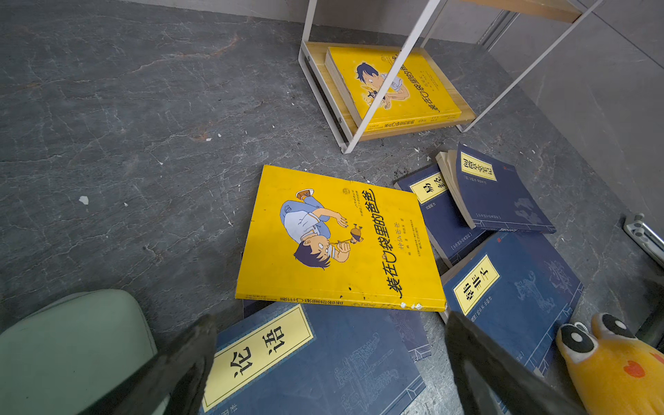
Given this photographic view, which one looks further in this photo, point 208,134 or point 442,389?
point 208,134

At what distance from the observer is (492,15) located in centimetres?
70.1

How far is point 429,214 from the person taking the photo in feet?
1.10

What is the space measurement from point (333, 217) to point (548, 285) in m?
0.32

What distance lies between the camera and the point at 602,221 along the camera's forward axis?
1.573 feet

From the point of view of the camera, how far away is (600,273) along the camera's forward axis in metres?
0.40

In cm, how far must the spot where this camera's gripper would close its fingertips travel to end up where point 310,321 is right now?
13.6

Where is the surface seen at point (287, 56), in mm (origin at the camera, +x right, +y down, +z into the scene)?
(-79, -235, 417)

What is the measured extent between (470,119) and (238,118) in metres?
0.41

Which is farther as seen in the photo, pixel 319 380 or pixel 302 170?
pixel 302 170

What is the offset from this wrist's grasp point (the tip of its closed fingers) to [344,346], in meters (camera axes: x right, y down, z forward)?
(0.013, 0.078, 0.121)

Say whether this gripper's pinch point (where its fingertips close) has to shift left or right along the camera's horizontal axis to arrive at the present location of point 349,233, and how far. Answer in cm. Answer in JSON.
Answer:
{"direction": "right", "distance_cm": 2.1}

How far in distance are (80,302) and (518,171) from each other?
64.9 centimetres

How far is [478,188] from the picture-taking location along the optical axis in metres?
0.36

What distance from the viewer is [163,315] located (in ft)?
0.66

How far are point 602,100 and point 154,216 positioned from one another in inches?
37.67

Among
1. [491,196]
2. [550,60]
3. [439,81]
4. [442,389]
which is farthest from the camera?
[550,60]

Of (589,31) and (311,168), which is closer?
(311,168)

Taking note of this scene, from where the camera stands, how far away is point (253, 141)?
31.3 centimetres

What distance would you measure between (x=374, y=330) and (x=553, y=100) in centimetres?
82.3

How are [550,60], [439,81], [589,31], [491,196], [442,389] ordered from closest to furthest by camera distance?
[442,389] < [491,196] < [439,81] < [589,31] < [550,60]

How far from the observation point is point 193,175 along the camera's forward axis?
0.876ft

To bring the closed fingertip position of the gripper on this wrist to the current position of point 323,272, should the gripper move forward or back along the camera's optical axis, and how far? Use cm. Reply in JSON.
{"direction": "forward", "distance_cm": 13.4}

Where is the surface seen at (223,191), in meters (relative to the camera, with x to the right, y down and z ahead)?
(-0.125, -0.006, 0.270)

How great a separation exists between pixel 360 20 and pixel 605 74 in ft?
2.02

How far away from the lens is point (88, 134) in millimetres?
254

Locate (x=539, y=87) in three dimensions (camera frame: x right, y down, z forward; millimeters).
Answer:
(612, -301, 683)
